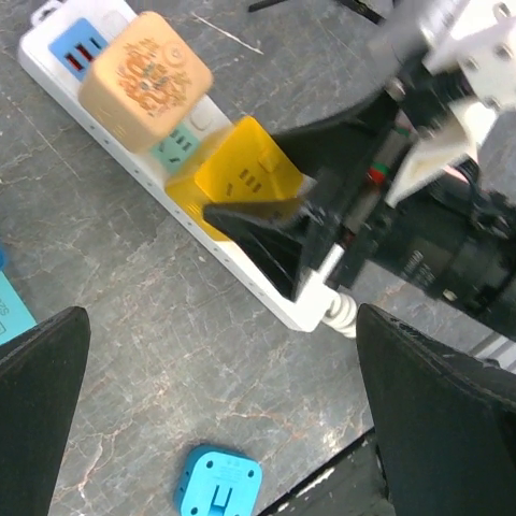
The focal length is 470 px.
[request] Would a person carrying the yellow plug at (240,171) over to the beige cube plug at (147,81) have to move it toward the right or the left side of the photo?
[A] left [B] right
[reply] [A] left
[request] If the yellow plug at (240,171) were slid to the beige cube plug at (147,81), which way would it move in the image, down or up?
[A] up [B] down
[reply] [A] up
